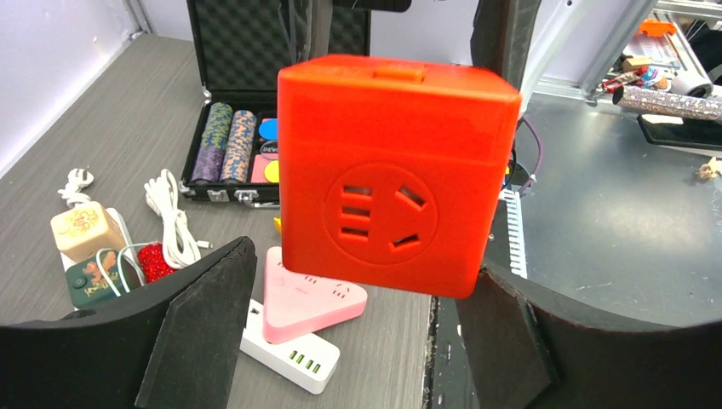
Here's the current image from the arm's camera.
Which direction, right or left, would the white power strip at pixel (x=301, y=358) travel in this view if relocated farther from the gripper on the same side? left
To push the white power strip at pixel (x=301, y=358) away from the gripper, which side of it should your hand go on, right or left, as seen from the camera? right
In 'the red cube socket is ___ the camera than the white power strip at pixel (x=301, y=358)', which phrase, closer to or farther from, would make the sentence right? closer to
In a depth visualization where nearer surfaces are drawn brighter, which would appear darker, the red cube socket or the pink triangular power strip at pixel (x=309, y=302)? the pink triangular power strip
